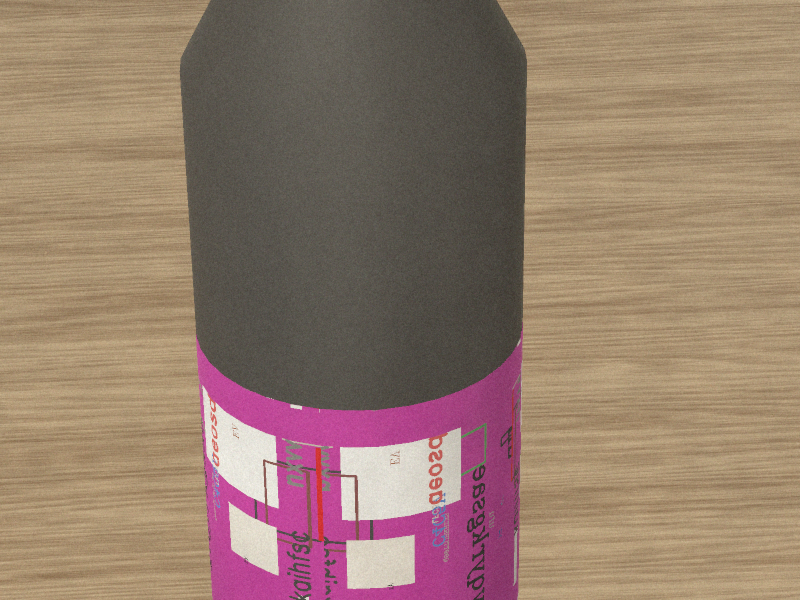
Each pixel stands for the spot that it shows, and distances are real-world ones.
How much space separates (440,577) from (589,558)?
5.263 feet

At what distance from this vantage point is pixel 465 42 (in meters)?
0.59

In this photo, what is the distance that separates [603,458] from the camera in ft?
7.81

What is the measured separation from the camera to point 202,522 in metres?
2.30

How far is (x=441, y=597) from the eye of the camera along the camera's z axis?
65.9 cm

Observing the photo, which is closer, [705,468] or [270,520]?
[270,520]

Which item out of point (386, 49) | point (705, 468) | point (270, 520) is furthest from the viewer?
point (705, 468)

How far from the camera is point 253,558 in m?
0.66

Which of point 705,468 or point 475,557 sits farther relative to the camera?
point 705,468

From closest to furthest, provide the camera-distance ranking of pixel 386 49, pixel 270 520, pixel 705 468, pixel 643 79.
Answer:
1. pixel 386 49
2. pixel 270 520
3. pixel 705 468
4. pixel 643 79

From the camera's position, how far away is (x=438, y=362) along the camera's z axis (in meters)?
0.62

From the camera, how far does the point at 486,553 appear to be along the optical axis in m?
0.66

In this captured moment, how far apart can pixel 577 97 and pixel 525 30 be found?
0.21m

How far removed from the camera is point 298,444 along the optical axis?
2.067 feet

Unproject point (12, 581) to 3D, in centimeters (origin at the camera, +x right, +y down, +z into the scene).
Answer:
(-35.2, 25.6, 222.2)

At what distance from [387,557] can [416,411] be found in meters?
0.04

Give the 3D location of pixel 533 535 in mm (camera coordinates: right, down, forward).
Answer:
(124, 219, 2274)

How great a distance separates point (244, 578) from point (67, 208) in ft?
7.22

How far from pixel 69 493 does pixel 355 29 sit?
5.917 feet

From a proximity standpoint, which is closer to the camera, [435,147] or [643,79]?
[435,147]

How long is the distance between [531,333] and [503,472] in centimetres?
192.8

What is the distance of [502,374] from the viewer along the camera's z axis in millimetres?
641

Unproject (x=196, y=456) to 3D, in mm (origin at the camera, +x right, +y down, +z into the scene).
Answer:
(-199, 153, 2392)
